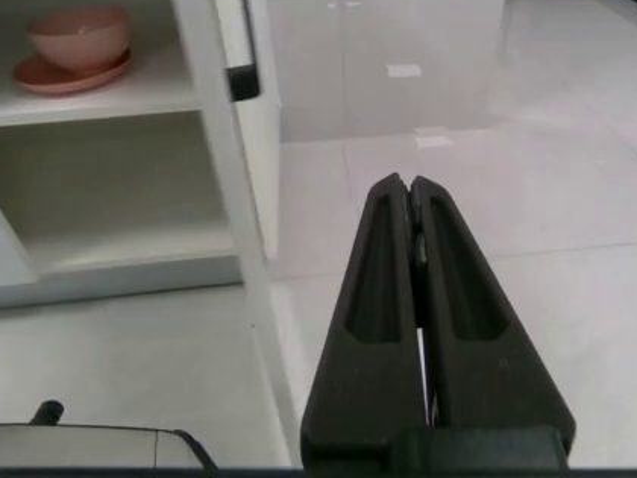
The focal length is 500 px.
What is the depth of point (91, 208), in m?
0.904
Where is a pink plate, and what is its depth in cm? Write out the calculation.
Pixel: (40, 76)
Endpoints: (12, 76), (126, 71)
Size in pixels = sqrt((126 - 12)^2 + (76 - 71)^2) = 114 px
Real size ≈ 15.8 cm
Distance from the camera = focal length * real size / size in pixels = 500 * 15.8 / 114 = 69.3 cm
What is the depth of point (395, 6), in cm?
120.3
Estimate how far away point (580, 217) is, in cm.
106.5
